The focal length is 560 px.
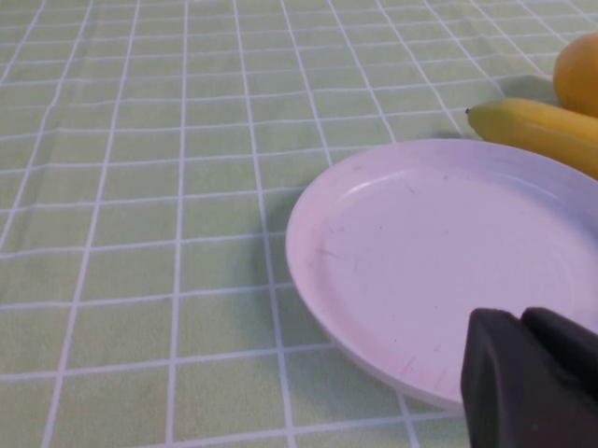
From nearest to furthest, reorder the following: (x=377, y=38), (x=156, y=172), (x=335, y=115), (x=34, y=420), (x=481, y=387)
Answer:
(x=481, y=387)
(x=34, y=420)
(x=156, y=172)
(x=335, y=115)
(x=377, y=38)

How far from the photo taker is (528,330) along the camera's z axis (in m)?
0.099

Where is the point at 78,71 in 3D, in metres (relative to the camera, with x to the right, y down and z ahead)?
(-0.176, -0.131, 0.463)

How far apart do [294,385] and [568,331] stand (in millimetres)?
159

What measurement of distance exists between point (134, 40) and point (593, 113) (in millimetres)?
377

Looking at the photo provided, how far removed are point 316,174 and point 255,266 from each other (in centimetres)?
8.9

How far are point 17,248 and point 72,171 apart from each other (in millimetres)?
72

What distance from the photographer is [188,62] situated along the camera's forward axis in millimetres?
477

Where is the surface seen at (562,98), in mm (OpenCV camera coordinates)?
(184, -92, 391)

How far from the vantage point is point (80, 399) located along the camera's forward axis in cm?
24.0

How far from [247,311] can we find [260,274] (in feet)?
0.081

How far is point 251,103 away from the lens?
425 millimetres

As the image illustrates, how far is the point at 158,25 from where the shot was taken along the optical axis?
53.3cm

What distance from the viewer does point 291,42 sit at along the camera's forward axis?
504 millimetres

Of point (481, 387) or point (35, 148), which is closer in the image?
point (481, 387)

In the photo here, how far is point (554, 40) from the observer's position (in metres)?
0.499

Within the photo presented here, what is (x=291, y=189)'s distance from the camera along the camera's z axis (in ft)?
1.136

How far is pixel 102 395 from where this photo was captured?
9.49 inches

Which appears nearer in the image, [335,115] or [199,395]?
[199,395]

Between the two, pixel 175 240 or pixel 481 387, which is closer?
pixel 481 387

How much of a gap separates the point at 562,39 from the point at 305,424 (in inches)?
17.08

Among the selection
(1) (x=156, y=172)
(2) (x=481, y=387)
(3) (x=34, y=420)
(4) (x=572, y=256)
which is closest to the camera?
(2) (x=481, y=387)

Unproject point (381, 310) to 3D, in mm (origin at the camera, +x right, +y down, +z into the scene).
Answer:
(41, 38, 271)
